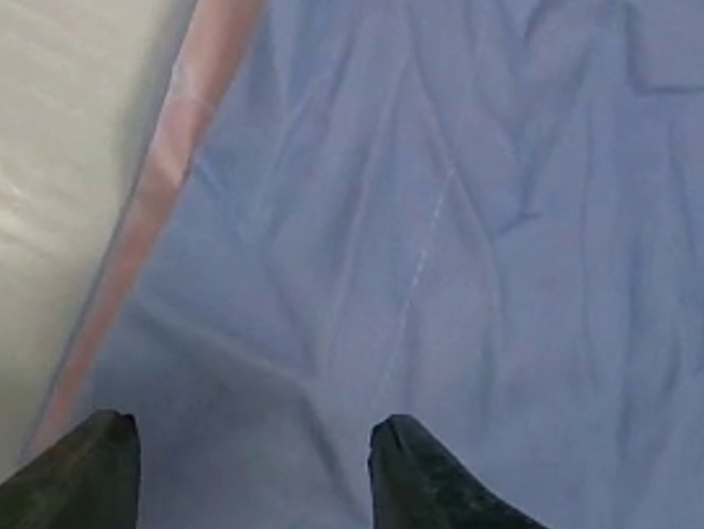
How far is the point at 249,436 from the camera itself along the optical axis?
17.9cm

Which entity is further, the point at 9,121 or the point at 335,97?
the point at 335,97

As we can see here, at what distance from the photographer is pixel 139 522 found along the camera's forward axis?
171 mm

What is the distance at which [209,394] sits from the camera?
178 millimetres

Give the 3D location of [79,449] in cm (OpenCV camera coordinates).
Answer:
(-3.4, 2.3, 12.6)

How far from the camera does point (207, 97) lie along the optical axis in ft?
0.598

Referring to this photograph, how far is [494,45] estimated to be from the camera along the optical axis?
204 millimetres

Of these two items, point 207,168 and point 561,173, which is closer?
point 207,168

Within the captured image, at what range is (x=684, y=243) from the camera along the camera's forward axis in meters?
0.217

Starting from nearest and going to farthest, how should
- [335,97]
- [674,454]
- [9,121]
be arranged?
[9,121] → [335,97] → [674,454]

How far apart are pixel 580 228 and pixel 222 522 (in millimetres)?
92

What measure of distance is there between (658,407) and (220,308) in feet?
0.309

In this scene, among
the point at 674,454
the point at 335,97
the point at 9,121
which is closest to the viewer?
the point at 9,121

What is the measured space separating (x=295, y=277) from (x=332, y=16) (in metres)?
0.049

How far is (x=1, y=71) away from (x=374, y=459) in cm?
9.1

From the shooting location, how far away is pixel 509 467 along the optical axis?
198 millimetres

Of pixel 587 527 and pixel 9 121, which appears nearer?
pixel 9 121

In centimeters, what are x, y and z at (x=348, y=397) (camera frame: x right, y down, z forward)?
(-0.1, 2.5, 18.7)

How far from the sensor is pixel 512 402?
0.654 ft

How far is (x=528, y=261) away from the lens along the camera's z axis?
0.667 feet

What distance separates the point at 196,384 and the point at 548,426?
0.234 ft

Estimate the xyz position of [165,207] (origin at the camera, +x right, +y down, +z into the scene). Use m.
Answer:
(-0.033, -0.010, 0.178)
